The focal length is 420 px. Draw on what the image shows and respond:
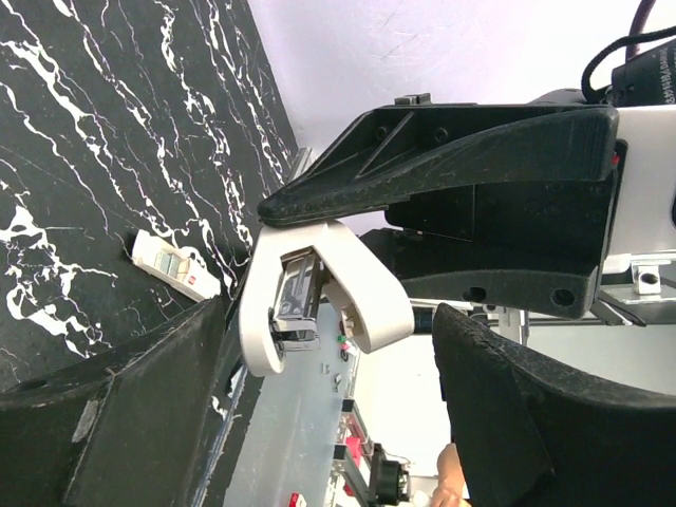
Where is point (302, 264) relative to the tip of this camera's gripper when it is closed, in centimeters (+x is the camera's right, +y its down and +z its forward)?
(-0.8, -1.6, -0.7)

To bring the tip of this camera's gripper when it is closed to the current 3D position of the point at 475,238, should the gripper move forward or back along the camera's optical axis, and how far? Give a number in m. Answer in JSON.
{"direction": "forward", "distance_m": 0.040}

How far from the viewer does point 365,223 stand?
0.778 meters

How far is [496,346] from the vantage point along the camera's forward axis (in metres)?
0.097

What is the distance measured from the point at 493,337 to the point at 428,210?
0.346 feet

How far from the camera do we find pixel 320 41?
26.02 inches

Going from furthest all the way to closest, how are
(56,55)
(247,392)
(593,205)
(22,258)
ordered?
(247,392) > (56,55) > (22,258) > (593,205)

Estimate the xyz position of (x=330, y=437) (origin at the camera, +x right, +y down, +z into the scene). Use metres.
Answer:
(0.000, 0.377, 0.857)

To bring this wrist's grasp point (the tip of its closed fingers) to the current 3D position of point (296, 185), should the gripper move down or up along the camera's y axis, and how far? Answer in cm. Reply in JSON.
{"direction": "up", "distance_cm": 4.7}

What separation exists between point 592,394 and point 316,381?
0.766 m

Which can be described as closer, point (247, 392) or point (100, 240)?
point (100, 240)

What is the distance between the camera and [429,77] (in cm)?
67.4

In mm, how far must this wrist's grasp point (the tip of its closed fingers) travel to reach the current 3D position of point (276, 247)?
28

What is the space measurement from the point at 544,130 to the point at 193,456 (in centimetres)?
14.8

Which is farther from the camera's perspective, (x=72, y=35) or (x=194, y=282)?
(x=194, y=282)

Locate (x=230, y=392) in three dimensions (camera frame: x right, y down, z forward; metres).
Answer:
(-0.123, 0.168, 0.510)

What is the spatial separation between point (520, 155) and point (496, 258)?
0.157ft

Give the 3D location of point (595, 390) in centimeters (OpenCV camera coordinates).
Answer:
(4.4, 2.2, 6.8)

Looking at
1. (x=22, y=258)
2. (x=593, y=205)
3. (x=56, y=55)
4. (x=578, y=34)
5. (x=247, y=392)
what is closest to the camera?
(x=593, y=205)

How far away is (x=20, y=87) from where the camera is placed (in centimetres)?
27.8

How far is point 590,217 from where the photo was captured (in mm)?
153

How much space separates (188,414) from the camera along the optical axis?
0.110 m

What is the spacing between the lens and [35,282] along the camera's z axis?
280 mm

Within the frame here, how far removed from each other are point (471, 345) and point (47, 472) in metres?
0.087

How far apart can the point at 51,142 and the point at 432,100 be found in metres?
0.581

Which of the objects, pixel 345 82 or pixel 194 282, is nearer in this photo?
pixel 194 282

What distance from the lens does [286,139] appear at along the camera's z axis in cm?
72.1
